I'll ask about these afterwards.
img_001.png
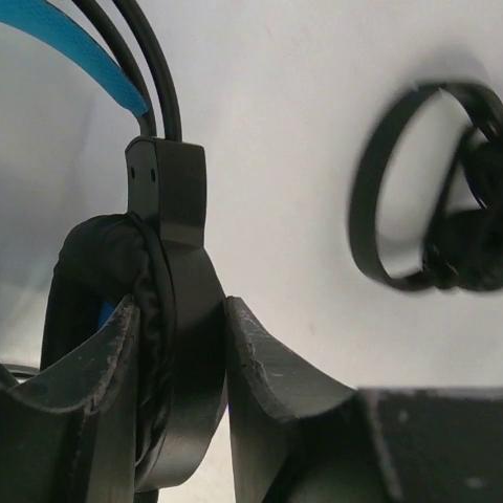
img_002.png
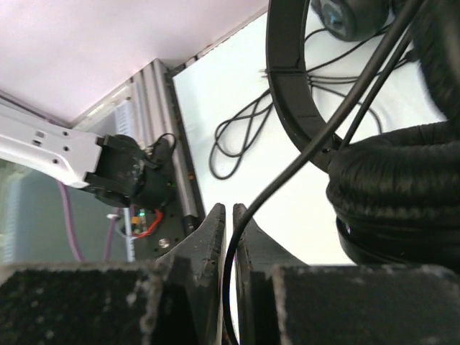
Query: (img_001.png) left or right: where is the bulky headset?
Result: left
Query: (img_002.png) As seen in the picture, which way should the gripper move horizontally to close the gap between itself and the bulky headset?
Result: right
